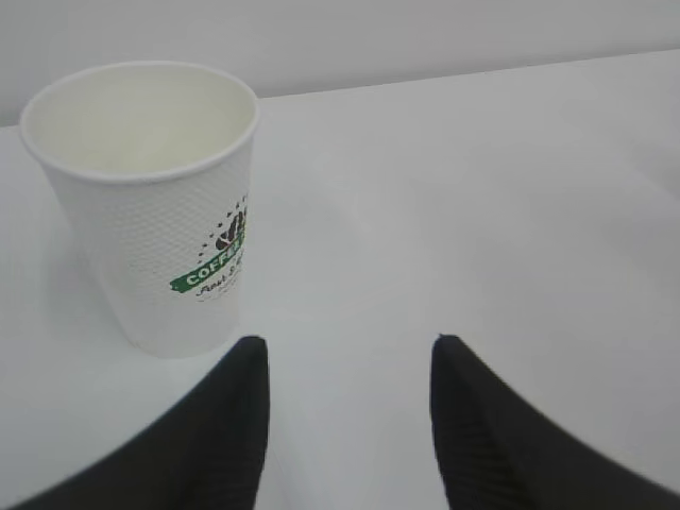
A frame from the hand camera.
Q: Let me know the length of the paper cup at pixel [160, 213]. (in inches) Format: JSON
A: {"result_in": 4.4}
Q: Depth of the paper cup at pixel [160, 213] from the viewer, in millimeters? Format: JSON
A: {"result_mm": 179}
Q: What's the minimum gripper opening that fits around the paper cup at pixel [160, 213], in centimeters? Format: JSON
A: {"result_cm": 7.0}
